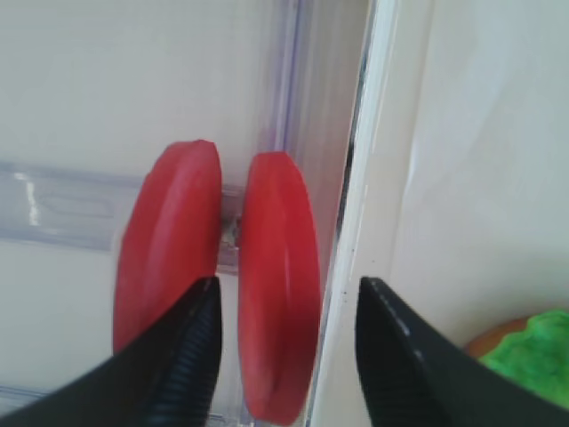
Operator: Identify the one closer to the camera: the surface at column 348, row 402 or the surface at column 518, row 41. Reply in plain English.
Robot: The surface at column 518, row 41 is nearer.
Operator: Please tell me the depth of the surface at column 150, row 333 as seen from the camera. Measure in centimeters. No need to be exact. Reply in plain English.
Robot: The surface at column 150, row 333 sits about 9 cm away.
Operator: Between the surface at column 518, row 41 and the surface at column 149, row 76, what's the distance (centimeters)? No need to be exact. Reply in plain English.
Robot: approx 14 cm
Operator: What's the camera depth reading for the surface at column 378, row 20 (centimeters)? No need to be exact. Reply in plain English.
Robot: It's 16 cm away.
Operator: what is distance of the surface at column 24, row 255 to the camera
Measure in centimeters. No need to be exact. Reply in plain English.
Robot: Roughly 20 cm from the viewpoint.
